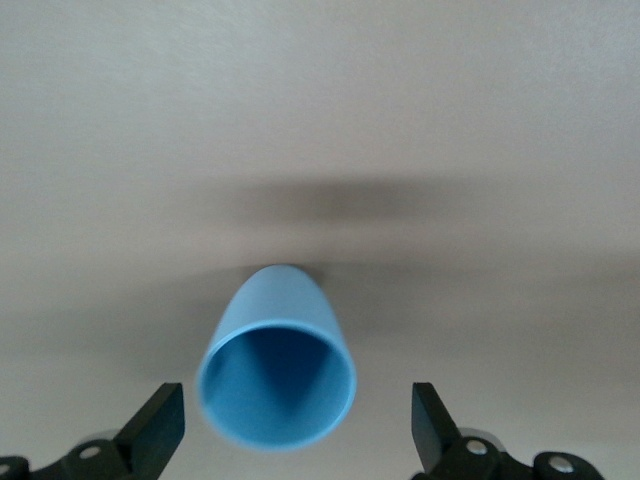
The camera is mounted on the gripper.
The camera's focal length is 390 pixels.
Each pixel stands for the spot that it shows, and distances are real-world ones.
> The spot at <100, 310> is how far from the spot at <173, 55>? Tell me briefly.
Roughly 7.2 inches.
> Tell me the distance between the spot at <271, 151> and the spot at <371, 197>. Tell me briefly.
3.0 inches
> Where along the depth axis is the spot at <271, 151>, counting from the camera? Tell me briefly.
About 10.0 inches.
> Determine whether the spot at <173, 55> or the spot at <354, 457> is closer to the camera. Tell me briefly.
The spot at <173, 55> is closer.
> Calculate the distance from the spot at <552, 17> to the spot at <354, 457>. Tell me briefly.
The distance is about 14.8 inches.
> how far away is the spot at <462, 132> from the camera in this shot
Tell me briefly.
It's about 10.4 inches away.
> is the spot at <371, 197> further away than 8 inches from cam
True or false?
true
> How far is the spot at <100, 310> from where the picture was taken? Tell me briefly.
I'd say 11.0 inches.
